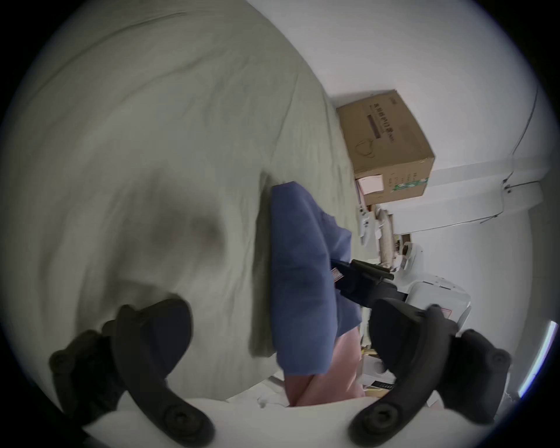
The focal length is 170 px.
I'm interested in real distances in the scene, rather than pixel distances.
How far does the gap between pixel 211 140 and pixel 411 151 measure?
97.5cm

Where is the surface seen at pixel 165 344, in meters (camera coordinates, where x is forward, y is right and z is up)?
(0.049, -0.050, -0.053)

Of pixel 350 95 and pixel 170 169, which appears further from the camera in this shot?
pixel 350 95

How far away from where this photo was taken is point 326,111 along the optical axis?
580 mm

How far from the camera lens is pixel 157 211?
0.263 ft

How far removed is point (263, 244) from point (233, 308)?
2.51 inches

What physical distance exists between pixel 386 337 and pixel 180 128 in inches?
7.21

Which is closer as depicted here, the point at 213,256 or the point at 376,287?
the point at 213,256

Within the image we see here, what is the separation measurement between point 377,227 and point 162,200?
3.337 ft

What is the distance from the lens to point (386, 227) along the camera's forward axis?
1174 mm

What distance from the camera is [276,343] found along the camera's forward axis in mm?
128

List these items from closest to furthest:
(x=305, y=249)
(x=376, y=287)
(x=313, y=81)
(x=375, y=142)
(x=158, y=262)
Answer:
(x=158, y=262) → (x=305, y=249) → (x=376, y=287) → (x=313, y=81) → (x=375, y=142)

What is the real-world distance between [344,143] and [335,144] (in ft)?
1.023

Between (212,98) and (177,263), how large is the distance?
14.8cm

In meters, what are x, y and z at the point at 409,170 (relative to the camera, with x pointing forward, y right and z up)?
(0.709, 0.717, 0.300)

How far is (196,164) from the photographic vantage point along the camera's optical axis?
105mm

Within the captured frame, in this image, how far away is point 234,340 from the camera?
10.8 cm

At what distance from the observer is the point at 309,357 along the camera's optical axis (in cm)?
11.4

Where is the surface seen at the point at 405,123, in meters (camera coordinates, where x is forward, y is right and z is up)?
(0.673, 0.738, 0.598)

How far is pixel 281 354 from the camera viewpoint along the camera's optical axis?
122 millimetres

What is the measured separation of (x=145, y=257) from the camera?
0.070 m

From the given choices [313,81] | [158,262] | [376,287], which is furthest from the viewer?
[313,81]

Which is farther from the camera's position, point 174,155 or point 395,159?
point 395,159
